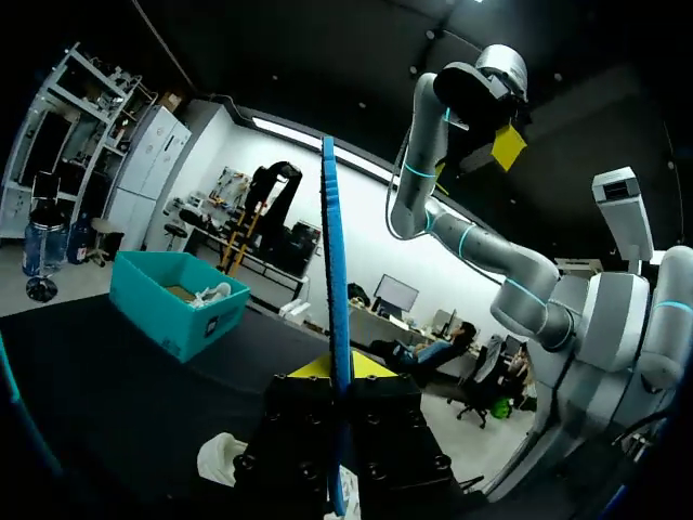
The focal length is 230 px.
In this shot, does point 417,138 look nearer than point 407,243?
Yes

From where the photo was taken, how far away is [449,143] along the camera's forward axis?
8.828ft

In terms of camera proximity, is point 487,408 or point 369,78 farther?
point 487,408

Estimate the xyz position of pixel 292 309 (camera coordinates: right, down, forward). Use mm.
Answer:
(-619, 523, 2655)

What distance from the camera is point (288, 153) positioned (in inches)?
127.33

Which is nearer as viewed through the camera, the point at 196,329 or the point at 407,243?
the point at 196,329

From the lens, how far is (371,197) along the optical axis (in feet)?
10.884

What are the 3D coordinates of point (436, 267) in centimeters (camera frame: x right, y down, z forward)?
(144.8, 2.4, 339.9)

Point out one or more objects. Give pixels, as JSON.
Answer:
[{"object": "insole", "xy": [330, 272]}]

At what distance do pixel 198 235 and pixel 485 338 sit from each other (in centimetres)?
519.8

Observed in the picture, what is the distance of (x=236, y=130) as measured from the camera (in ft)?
10.382

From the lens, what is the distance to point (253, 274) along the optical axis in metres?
3.169

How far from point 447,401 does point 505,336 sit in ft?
6.722

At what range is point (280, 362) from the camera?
628 millimetres

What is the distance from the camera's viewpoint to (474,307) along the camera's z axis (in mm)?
3450

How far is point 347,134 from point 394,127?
29.20 inches

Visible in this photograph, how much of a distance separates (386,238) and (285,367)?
291.4cm

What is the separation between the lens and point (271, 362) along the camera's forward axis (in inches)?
23.62
